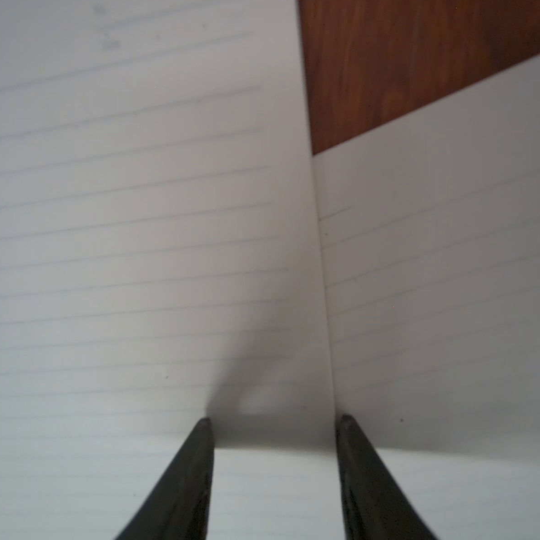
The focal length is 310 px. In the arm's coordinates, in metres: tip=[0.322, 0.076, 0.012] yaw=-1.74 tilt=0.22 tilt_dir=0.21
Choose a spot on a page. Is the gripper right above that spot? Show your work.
Page: at (525, 216)
Where the gripper would land: (286, 436)
Gap right in the image ≈ 0.058 m
Gap up in the image ≈ 0.066 m
Image right, in the arm's axes = (cos(yaw), sin(yaw)) = (cos(-1.74), sin(-1.74)) = (-0.168, -0.986)
Image up, in the arm's axes = (-sin(yaw), cos(yaw)) = (0.986, -0.168)
Move = gap right × image right + gap up × image up = 0.058 × (-0.168, -0.986) + 0.066 × (0.986, -0.168) = (0.055, -0.068) m
New position = tip + move = (0.322, 0.076) + (0.055, -0.068) = (0.377, 0.008) m
Distance to move = √(0.055² + (-0.068)²) = 0.087 m
Lined up (within 0.02 m)? 0.087 ≥ 0.02, so no
